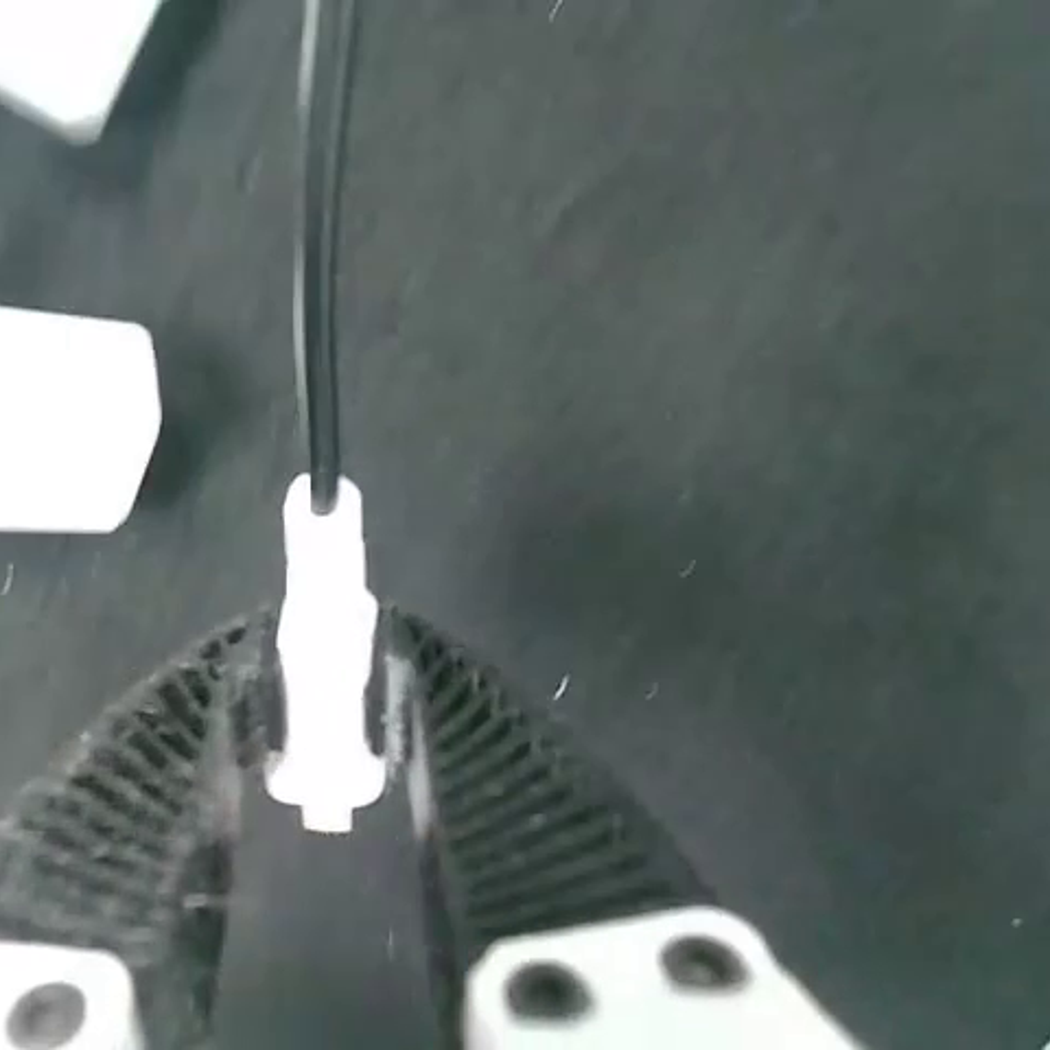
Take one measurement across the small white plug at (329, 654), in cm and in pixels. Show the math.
Actual span ~ 1.2 cm
Endpoints: (278, 651), (372, 657)
Apparent span = sqrt((372 - 278)**2 + (657 - 651)**2) = 94 px
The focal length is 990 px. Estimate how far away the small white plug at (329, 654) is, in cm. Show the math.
Depth = focal length * actual span / apparent span = 990 * 1.2 / 94 = 12.6 cm
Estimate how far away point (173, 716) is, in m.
0.108
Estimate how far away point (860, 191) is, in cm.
19.8
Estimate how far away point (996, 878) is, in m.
0.225
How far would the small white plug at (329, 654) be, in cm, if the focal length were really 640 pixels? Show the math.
Depth = focal length * actual span / apparent span = 640 * 1.2 / 94 = 8.2 cm
